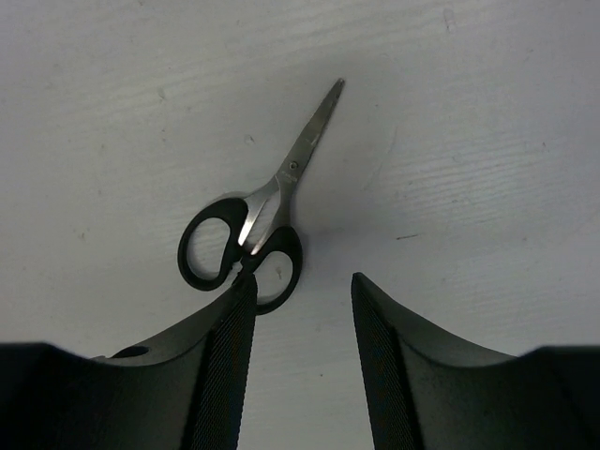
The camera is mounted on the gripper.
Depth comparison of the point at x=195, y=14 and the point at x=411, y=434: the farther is the point at x=195, y=14.
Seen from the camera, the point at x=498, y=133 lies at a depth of 149 millimeters.
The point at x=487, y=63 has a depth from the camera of 139 millimeters.
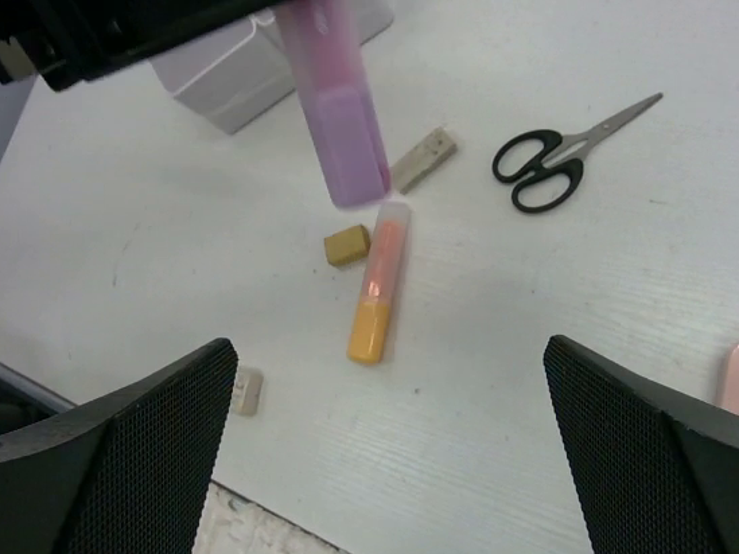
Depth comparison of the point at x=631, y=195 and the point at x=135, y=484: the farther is the point at x=631, y=195.
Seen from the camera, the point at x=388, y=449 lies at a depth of 353 millimeters.
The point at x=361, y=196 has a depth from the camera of 189 millimeters.
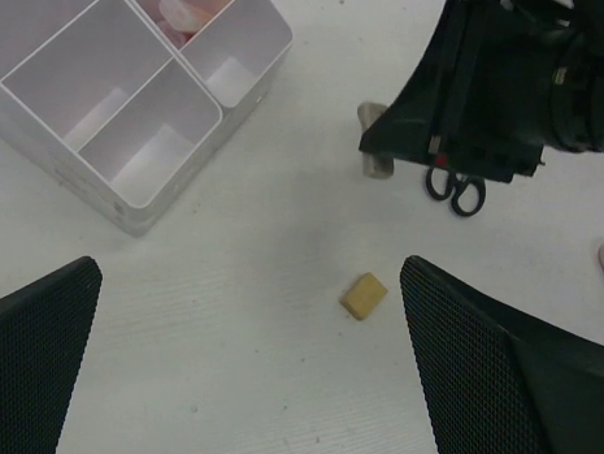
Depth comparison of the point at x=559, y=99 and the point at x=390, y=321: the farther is the point at x=390, y=321.
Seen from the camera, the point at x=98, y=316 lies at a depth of 349 millimeters.
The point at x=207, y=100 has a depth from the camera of 342 millimeters.
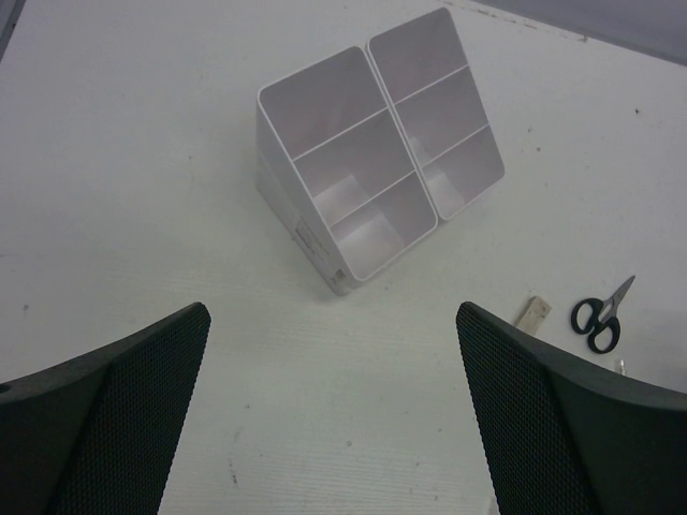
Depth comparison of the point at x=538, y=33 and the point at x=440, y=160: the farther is the point at x=538, y=33.
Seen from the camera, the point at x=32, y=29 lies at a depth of 392 millimeters.
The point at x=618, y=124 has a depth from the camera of 554 millimeters.
